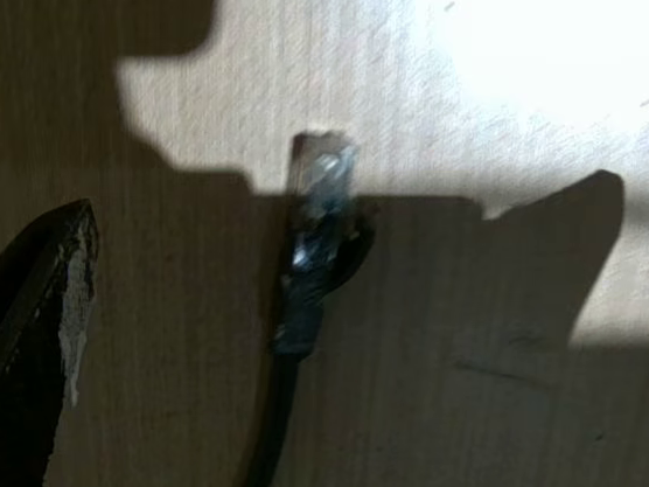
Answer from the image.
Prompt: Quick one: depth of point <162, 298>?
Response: About 16.1 cm.

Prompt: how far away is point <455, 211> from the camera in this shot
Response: About 15.3 cm.

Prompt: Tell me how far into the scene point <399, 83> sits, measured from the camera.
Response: About 14.3 cm.

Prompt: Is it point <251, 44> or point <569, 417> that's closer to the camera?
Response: Point <251, 44>.

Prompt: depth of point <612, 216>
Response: About 15.2 cm.

